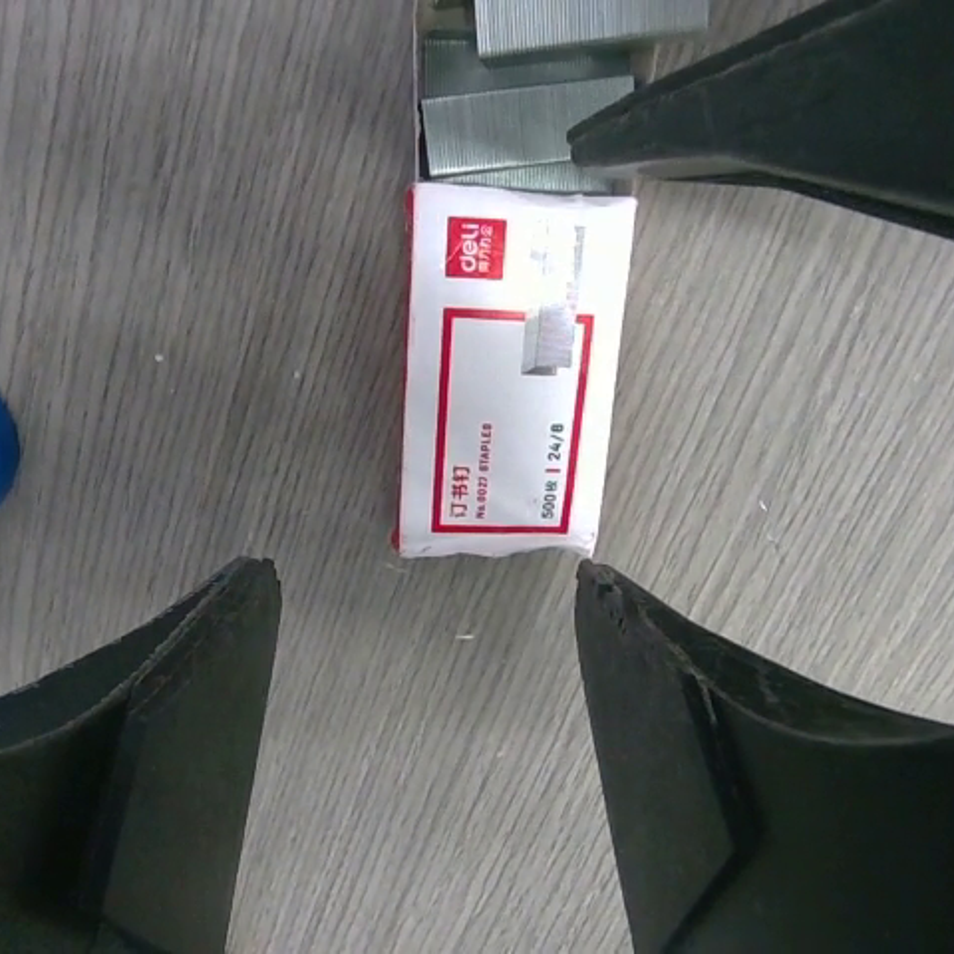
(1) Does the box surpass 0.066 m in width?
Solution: No.
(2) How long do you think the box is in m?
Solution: 0.066 m.
